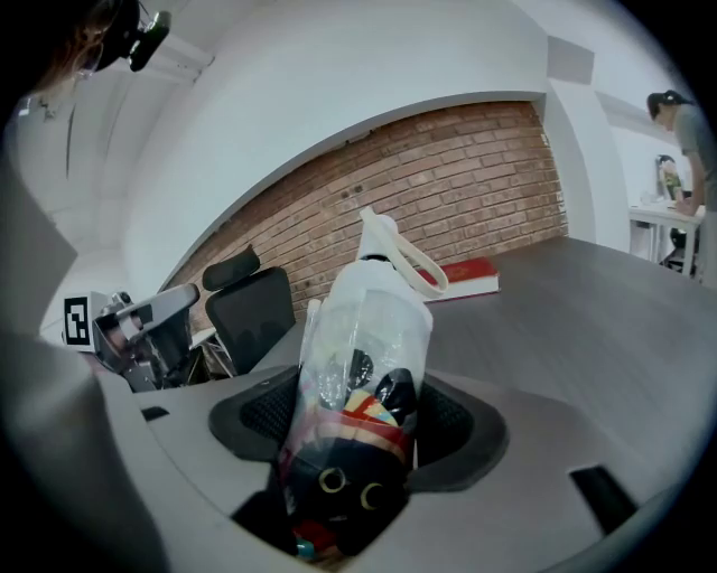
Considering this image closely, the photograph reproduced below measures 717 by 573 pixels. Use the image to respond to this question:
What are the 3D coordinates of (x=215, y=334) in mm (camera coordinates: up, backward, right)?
(-483, -1294, -1367)

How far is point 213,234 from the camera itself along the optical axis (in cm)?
103.3

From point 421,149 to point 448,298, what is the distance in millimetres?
685

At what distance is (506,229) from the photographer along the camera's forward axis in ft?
2.13

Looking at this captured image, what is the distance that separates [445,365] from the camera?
0.25 meters

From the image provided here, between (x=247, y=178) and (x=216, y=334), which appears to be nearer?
(x=247, y=178)

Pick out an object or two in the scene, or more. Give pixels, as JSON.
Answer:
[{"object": "umbrella", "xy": [364, 335]}]

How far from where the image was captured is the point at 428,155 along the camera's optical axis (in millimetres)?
631

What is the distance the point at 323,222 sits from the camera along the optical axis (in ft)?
2.76

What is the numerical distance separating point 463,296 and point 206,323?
219.8 centimetres

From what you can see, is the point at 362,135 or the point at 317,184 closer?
the point at 362,135

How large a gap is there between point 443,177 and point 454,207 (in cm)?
14.9

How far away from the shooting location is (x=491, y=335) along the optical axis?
26.0 centimetres

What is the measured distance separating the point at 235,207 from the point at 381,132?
0.89 metres

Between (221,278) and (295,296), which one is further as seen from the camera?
(295,296)

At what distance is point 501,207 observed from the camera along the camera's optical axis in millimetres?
625

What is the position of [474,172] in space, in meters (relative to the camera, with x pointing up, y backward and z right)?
(0.510, -0.608, 0.530)

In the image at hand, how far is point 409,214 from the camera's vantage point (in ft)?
2.43
